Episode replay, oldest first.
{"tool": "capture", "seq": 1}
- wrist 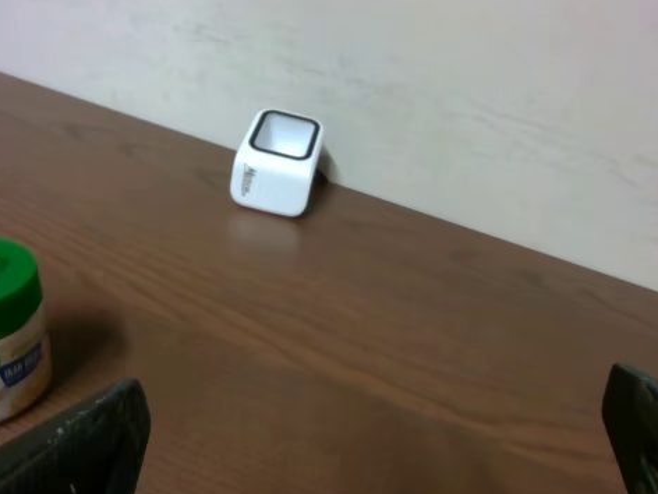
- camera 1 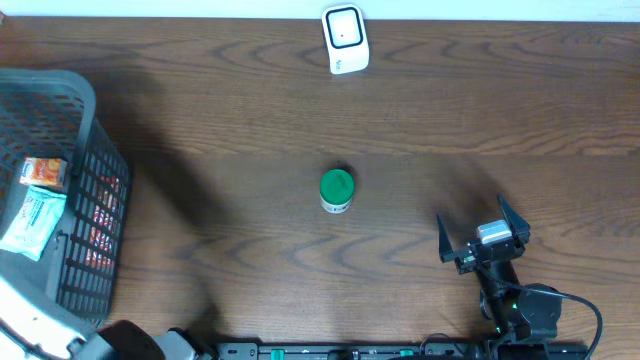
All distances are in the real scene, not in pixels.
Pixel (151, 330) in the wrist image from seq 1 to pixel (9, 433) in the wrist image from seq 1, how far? ~10.0 cm
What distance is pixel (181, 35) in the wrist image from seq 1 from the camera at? ~62.7 cm
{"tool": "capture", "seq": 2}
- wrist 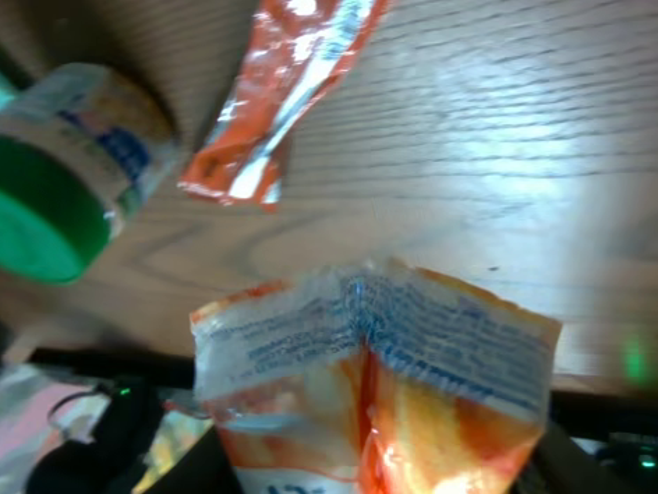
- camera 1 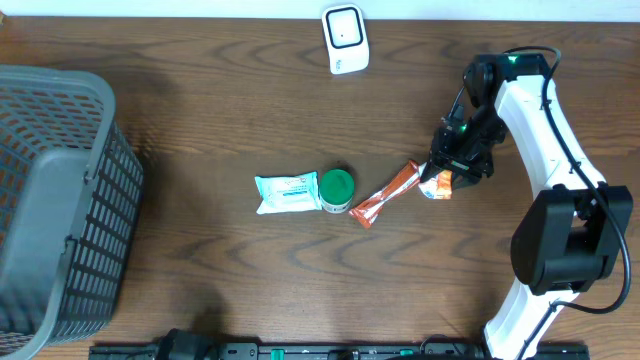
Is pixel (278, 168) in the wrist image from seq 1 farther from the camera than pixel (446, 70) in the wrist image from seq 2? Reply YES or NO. YES
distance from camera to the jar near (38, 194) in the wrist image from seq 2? ~17.8 cm
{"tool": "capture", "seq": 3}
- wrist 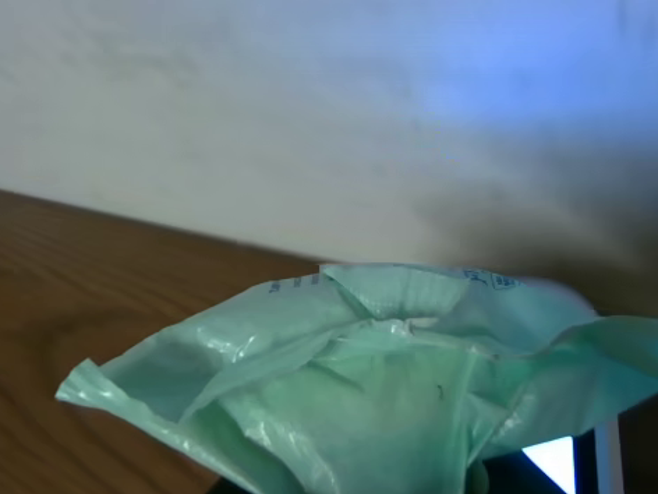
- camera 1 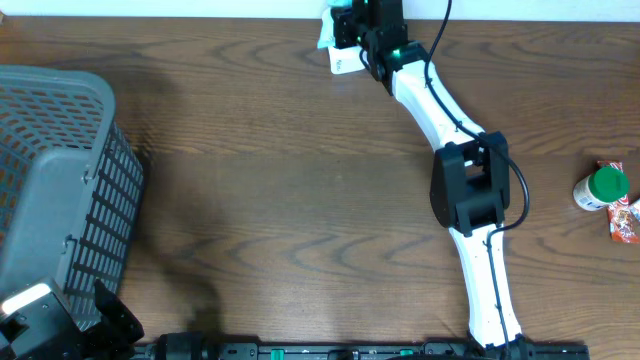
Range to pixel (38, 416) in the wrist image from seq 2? ~99.5 cm
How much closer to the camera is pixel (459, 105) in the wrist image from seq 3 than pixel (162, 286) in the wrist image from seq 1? 22.1 cm
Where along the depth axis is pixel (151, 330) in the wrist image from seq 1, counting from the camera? ~33.5 cm
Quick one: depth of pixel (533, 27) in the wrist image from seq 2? ~14.8 cm
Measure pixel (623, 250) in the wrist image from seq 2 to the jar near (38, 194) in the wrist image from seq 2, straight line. ~25.3 cm
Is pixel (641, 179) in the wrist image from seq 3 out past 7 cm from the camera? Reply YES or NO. YES
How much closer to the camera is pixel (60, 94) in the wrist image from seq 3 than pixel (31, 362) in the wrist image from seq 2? 37.8 cm
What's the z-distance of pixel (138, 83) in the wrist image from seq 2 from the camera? ~22.3 cm
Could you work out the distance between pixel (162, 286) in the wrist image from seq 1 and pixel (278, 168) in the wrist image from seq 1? ~18.3 cm
